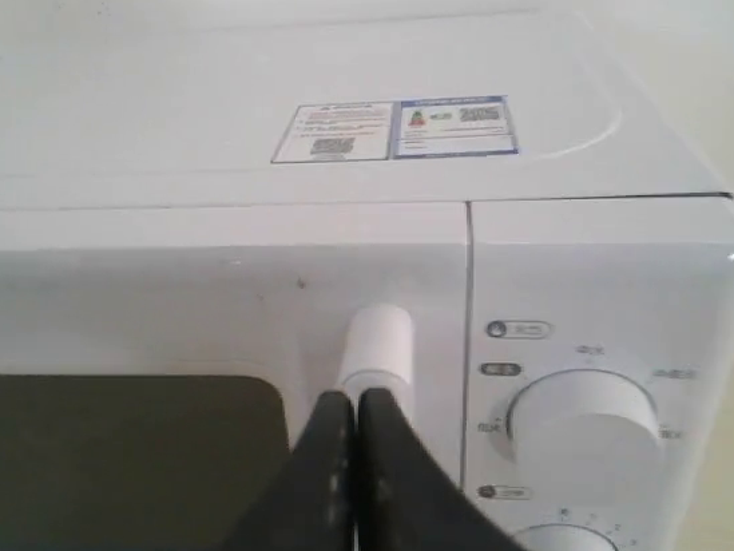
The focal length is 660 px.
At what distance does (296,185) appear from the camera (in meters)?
0.245

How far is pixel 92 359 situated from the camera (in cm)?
22.9

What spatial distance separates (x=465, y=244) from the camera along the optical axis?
7.98 inches

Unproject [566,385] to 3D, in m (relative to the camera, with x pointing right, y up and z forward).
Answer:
(0.064, -0.035, 0.213)

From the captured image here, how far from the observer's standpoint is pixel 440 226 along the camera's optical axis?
212 millimetres

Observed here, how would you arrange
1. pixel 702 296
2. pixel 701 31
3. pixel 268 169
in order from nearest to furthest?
pixel 702 296, pixel 268 169, pixel 701 31

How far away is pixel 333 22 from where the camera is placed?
479 mm

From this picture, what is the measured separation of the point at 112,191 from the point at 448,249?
0.129 meters

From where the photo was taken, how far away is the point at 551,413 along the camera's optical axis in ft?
0.692

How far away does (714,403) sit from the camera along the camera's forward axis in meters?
0.221

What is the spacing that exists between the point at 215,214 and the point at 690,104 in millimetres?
410

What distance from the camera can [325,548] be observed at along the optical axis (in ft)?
0.235

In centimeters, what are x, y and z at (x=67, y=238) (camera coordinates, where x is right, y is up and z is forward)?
(-9.8, 1.2, 21.6)

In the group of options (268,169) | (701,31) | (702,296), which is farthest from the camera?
(701,31)

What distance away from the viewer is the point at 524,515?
10.08 inches

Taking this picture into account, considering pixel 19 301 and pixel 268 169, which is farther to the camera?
pixel 268 169

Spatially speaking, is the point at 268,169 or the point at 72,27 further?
the point at 72,27

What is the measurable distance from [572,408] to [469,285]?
0.050m

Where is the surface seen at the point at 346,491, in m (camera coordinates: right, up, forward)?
(-0.003, -0.029, 0.090)

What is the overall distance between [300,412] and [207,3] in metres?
0.358

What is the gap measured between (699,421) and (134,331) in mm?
191

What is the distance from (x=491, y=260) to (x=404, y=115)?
12.5 centimetres

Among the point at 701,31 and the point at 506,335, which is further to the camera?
the point at 701,31
